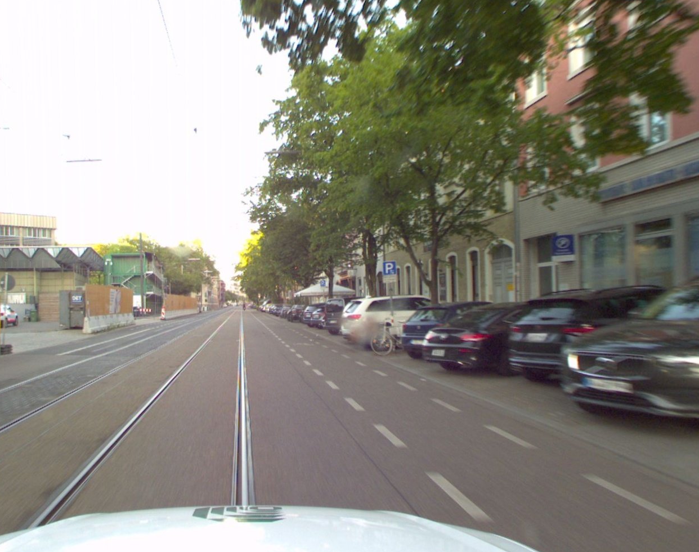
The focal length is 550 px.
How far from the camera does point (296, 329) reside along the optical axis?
3305 centimetres

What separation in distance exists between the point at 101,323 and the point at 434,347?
27.6 metres

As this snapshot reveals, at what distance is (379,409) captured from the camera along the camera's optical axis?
7.97 meters

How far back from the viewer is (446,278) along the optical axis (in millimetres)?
29817

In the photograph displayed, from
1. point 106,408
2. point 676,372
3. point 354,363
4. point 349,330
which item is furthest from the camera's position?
point 349,330

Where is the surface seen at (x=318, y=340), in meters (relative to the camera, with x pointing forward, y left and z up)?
(23.52, 1.51, -2.74)

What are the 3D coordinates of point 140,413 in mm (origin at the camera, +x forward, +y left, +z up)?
(7372, 3031, -1965)

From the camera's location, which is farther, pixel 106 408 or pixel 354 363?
pixel 354 363

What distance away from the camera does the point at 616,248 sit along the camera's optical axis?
57.9 ft

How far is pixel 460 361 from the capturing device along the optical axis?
11245 millimetres

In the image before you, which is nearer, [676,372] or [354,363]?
[676,372]

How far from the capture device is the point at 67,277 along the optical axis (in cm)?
6804

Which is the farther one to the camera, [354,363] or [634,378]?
[354,363]

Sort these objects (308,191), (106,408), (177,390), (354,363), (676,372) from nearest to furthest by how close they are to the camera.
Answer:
1. (676,372)
2. (106,408)
3. (177,390)
4. (354,363)
5. (308,191)

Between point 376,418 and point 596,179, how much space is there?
1037 cm

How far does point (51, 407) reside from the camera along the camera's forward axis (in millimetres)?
7352

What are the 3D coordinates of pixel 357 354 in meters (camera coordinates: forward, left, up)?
(17.16, -0.08, -2.40)

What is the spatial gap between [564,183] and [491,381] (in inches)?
302

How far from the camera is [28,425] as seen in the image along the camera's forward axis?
20.6 ft

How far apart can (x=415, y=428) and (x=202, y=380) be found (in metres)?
5.17

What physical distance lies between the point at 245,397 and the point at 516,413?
3.94m

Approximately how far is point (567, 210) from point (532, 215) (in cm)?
208

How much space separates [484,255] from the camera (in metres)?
25.4
